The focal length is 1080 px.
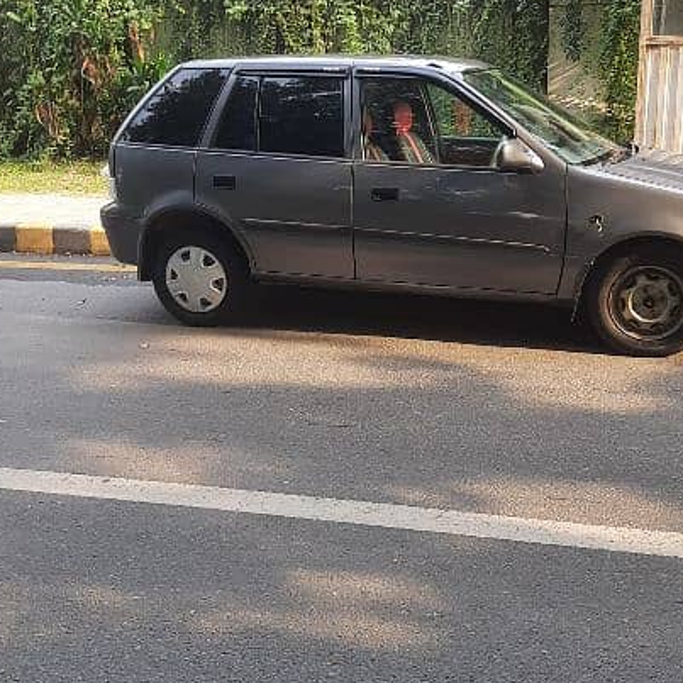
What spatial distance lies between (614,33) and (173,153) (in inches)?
230

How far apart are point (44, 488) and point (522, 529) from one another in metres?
1.85

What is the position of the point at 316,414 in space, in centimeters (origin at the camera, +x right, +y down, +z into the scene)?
(-12, 34, 504)

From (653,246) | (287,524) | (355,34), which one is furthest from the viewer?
(355,34)

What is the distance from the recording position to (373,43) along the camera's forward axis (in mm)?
12010

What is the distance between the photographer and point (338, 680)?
2.94 m

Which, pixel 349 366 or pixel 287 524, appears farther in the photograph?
pixel 349 366

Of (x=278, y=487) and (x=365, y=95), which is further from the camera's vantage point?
(x=365, y=95)

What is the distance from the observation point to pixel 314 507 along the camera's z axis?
3988 mm

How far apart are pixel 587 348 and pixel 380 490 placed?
2278 millimetres

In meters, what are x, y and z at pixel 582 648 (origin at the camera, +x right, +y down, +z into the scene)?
(0.68, 0.86, 3.03)

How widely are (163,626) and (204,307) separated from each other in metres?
3.57

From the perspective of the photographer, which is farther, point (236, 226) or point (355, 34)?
point (355, 34)

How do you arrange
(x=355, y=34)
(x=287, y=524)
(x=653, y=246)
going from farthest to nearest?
(x=355, y=34)
(x=653, y=246)
(x=287, y=524)

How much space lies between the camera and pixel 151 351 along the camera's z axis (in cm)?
618

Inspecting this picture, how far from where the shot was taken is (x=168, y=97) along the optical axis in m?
6.63

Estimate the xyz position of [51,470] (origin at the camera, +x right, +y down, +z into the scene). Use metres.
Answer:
(-1.17, 0.52, 4.45)

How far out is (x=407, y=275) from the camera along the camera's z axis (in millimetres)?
6076

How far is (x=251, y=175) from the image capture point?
628 cm

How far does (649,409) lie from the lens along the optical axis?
16.2ft

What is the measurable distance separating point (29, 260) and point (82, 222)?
0.74m

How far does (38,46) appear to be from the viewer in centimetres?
1325

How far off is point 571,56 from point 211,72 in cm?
566
